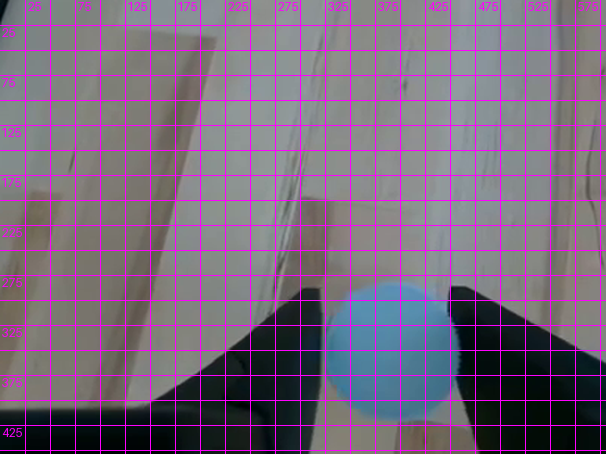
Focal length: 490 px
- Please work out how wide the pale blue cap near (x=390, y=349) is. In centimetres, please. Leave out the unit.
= 2.5
